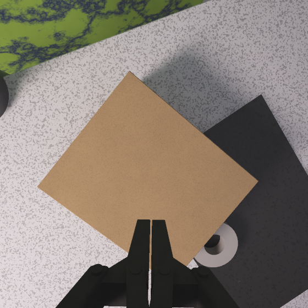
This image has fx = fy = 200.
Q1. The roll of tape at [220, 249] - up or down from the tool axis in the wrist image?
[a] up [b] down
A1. b

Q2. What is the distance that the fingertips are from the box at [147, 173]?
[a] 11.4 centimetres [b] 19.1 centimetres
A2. a

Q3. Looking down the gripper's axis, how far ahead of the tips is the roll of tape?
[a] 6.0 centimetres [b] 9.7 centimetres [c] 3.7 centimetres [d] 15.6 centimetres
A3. d

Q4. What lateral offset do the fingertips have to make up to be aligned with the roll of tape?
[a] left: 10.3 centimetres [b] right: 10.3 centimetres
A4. b

